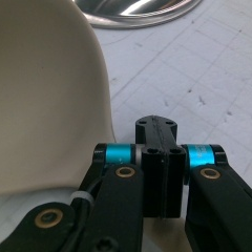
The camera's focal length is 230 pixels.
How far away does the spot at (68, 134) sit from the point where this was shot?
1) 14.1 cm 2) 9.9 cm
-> 2)
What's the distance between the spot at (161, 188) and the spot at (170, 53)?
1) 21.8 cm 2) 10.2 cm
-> 2)
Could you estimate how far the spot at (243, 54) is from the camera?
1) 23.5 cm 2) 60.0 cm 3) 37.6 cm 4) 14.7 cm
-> 4)
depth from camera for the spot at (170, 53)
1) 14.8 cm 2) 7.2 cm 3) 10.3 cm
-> 1)
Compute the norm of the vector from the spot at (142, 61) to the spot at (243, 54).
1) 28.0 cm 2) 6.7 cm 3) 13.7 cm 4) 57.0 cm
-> 2)
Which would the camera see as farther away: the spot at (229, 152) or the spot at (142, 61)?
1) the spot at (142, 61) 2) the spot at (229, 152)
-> 1)
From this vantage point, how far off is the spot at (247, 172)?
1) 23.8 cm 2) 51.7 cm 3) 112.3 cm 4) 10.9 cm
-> 4)
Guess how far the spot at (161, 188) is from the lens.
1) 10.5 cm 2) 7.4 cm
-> 2)
